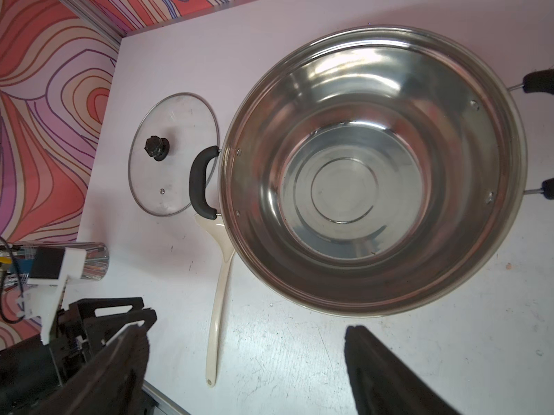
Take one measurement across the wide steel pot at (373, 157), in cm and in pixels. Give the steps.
Real span ≈ 24.8 cm
Edges: (368, 315), (377, 27)
Apparent span = √((377 − 368)² + (315 − 27)²) = 288 px
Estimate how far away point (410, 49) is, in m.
0.218
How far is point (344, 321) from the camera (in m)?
0.306
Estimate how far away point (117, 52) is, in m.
0.676
